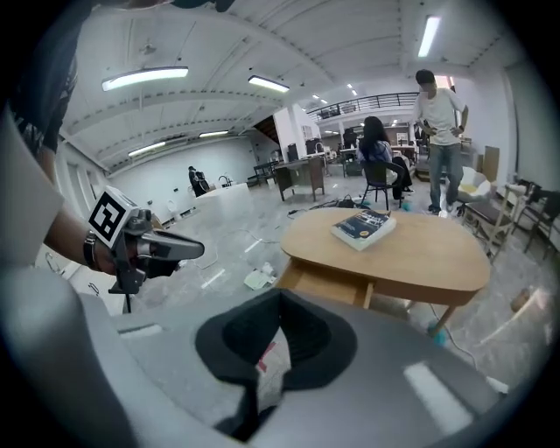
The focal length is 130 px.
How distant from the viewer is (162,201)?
3932 mm

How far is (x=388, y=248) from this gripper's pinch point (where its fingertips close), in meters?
0.532

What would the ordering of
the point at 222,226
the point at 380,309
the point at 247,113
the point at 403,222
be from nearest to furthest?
the point at 403,222 < the point at 380,309 < the point at 222,226 < the point at 247,113

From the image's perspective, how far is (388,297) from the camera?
24.58 inches

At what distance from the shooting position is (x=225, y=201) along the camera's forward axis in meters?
2.389

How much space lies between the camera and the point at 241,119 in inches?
160.83

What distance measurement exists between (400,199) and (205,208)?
3.543 metres

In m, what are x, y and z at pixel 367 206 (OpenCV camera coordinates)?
(1.233, -0.251, 1.673)

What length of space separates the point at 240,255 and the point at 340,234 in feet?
3.851

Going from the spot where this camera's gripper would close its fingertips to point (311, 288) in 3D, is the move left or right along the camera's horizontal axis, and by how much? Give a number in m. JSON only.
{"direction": "right", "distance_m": 0.134}

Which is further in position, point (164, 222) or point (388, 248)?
point (164, 222)

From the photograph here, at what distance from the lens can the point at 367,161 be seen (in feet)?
4.020

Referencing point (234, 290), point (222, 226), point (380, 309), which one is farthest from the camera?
point (222, 226)

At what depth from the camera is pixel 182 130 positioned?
3.003 metres

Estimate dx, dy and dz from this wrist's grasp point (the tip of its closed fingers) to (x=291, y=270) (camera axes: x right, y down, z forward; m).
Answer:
(0.055, 0.159, 0.467)

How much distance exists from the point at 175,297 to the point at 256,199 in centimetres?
284.9

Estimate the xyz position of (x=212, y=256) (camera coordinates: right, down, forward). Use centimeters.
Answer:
(-86.4, 41.6, 152.5)

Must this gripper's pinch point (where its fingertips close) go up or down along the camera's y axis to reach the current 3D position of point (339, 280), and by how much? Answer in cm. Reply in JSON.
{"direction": "down", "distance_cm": 17.7}

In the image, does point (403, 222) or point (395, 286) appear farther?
point (403, 222)

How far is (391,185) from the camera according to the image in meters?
1.234

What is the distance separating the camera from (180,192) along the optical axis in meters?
4.407

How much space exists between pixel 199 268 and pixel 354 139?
513.3 cm

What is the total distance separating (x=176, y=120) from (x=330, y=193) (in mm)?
4518

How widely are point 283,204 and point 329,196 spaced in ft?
2.921

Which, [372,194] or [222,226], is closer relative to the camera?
[372,194]

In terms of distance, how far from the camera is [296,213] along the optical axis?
208.3 centimetres

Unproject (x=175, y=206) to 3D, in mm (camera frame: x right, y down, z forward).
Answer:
(-3889, -618, 4094)
